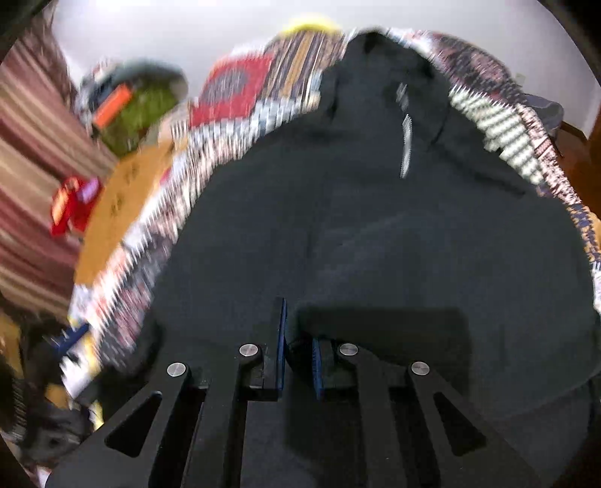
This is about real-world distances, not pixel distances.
Q: The spot at pixel (307, 98) to the spot at pixel (393, 184), how far? Tell me briefly.
A: ~0.235 m
Q: With the spot at pixel (393, 184) as zero, what's the depth of the spot at pixel (367, 79)? Tell me briefly.
A: 0.036 m, approximately.
Q: What's the spatial distance between the spot at pixel (124, 138) and the spot at pixel (121, 352)? Tell me briefly.
A: 1.445 m or so.
